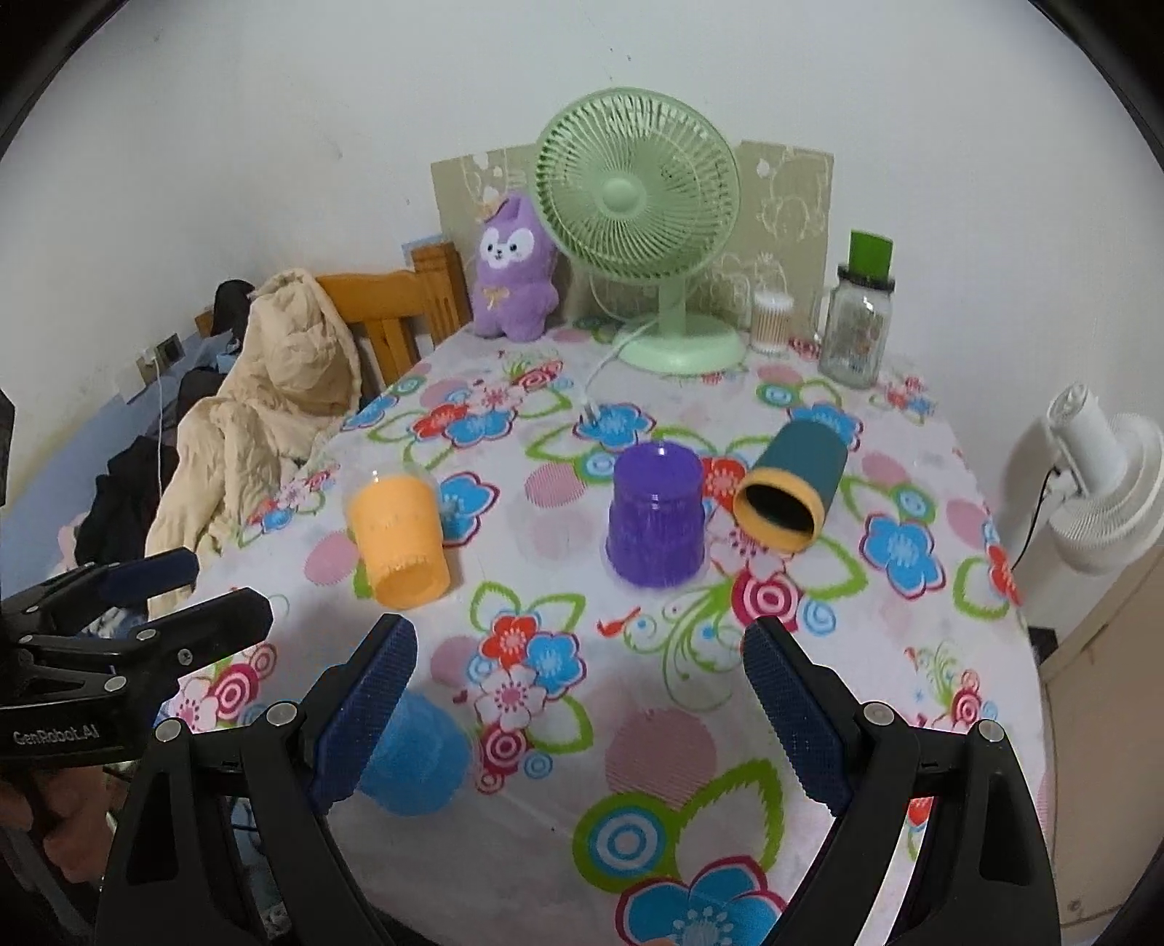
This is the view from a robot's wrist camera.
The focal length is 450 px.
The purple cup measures 5.7 cm across.
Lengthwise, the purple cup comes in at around 9.0 cm.
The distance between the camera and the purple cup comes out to 24.4 cm.
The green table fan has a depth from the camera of 33.1 cm.
